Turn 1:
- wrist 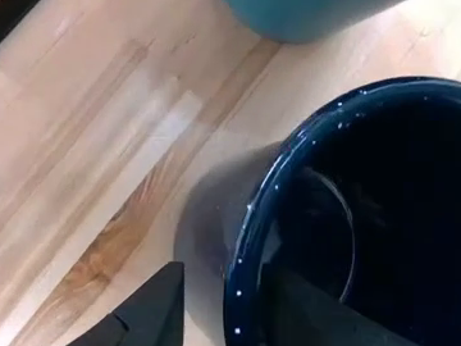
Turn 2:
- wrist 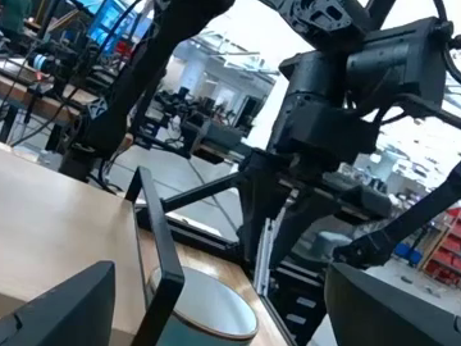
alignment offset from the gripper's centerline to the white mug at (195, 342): left: 0.8 centimeters, down: 13.2 centimeters
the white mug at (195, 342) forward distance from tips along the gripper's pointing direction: 14.7 centimeters
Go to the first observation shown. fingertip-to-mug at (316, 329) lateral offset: right: 1.1 centimeters
